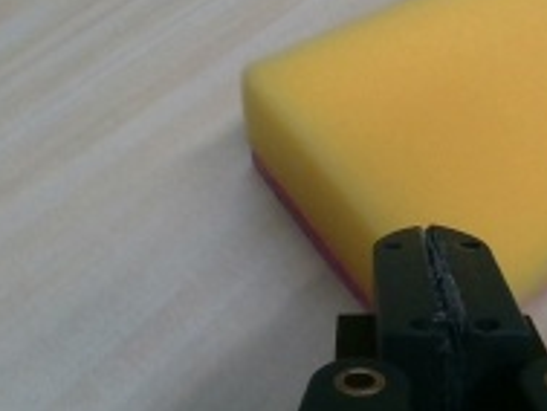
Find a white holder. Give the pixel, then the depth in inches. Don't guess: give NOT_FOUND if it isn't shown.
NOT_FOUND
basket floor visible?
no
In terms of distance to the camera, which is greater: the surface at x=169, y=241 or the surface at x=348, y=198?
the surface at x=169, y=241
What's the distance from my viewpoint to the surface at x=247, y=235 (inches)? Roughly is fine.
roughly 6 inches
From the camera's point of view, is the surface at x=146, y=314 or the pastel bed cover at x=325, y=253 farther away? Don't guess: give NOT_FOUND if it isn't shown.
NOT_FOUND
